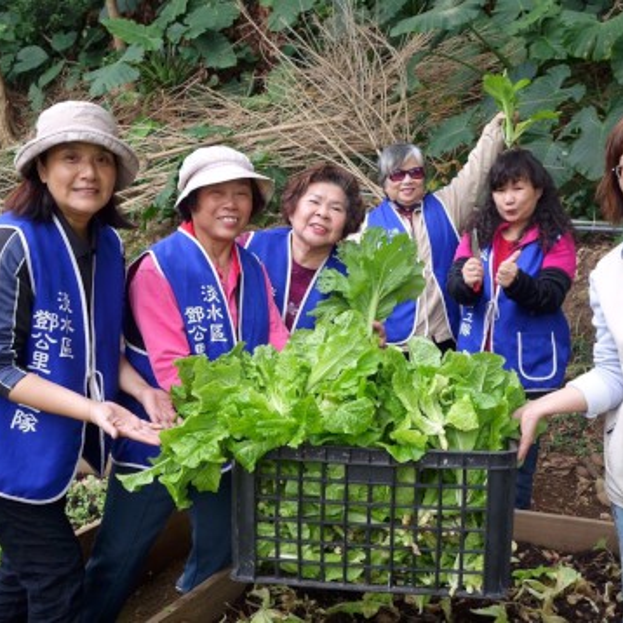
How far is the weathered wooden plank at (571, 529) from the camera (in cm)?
307.2
